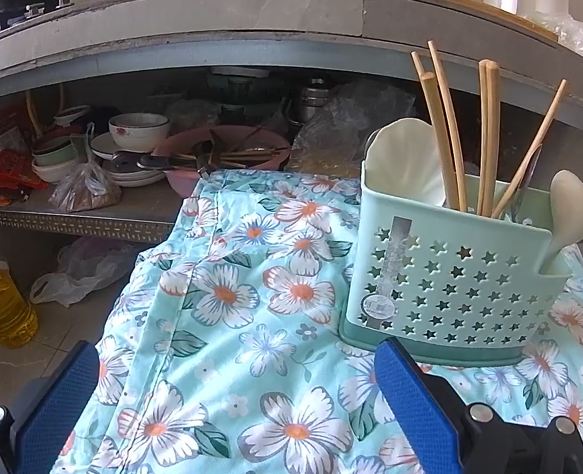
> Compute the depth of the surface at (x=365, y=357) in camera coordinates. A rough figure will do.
Roughly 26 centimeters.
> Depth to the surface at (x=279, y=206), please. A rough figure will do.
Roughly 41 centimeters.
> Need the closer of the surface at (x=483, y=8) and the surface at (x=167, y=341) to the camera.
The surface at (x=167, y=341).
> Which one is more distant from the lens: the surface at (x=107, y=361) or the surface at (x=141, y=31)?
The surface at (x=141, y=31).
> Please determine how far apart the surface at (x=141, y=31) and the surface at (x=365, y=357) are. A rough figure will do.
Roughly 44 centimeters.
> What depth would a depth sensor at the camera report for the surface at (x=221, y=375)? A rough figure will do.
Roughly 24 centimeters.
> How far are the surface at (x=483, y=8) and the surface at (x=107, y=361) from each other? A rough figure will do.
Roughly 56 centimeters.
